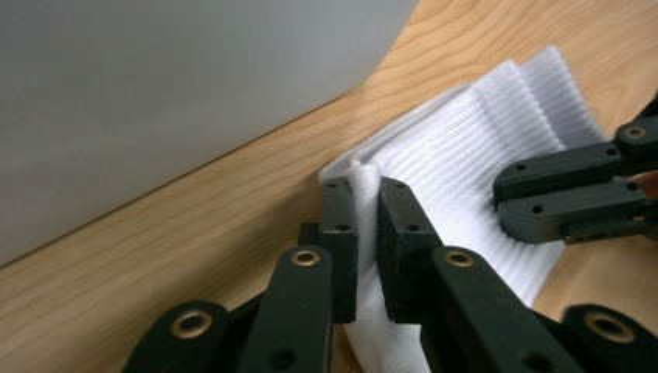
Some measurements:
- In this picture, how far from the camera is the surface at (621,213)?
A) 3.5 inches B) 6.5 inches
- B
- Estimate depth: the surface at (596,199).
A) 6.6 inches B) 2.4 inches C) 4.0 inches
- A
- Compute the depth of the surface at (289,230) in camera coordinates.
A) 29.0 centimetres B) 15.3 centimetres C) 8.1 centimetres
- B
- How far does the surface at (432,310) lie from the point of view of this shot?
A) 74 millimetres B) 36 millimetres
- A
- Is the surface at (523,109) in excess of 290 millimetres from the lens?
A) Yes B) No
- B
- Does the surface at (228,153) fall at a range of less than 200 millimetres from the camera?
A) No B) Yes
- B
